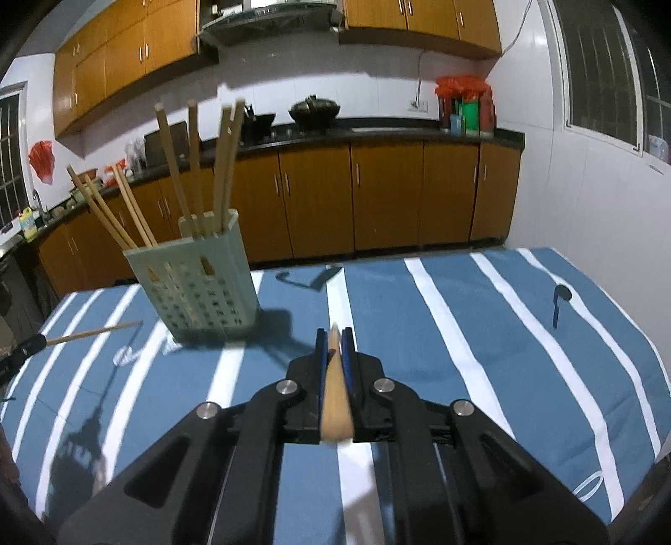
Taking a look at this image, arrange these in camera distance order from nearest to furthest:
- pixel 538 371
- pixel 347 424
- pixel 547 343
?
pixel 347 424
pixel 538 371
pixel 547 343

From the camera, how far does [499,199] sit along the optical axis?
1418 mm

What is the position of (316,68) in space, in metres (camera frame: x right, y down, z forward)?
(-0.118, -1.442, 1.386)

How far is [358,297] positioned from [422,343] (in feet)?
0.375

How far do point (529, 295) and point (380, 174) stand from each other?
1.163 m

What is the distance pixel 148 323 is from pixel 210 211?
1.210m

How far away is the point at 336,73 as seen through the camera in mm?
1414

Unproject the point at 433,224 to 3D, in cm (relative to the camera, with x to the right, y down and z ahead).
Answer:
(62.4, -31.1, 151.0)

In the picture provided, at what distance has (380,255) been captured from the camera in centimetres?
162.6

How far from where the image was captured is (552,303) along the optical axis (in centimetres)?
29.3

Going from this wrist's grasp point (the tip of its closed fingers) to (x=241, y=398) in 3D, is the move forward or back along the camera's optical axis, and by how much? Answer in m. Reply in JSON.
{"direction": "forward", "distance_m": 0.096}

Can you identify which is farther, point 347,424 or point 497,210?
point 497,210

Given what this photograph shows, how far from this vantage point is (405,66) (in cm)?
138.6

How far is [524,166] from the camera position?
1243 mm

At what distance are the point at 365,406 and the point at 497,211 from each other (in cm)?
184.5

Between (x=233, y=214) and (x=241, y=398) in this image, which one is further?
(x=233, y=214)

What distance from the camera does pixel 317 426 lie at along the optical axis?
6.4cm

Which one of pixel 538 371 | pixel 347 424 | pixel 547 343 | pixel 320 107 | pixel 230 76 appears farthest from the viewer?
pixel 230 76

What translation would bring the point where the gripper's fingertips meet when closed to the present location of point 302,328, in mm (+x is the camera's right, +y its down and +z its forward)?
(-39, 30, 180)

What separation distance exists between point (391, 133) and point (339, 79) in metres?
0.719

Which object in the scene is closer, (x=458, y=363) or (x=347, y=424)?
(x=347, y=424)

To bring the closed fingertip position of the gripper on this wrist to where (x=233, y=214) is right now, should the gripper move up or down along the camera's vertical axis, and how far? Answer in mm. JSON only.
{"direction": "up", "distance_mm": 99}

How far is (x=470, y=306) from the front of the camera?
0.317 metres

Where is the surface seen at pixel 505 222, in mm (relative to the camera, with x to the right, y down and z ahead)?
(1230, -367, 1519)

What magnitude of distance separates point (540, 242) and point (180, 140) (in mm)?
2627

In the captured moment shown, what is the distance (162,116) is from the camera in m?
0.107

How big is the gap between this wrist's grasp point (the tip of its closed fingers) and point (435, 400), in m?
0.151
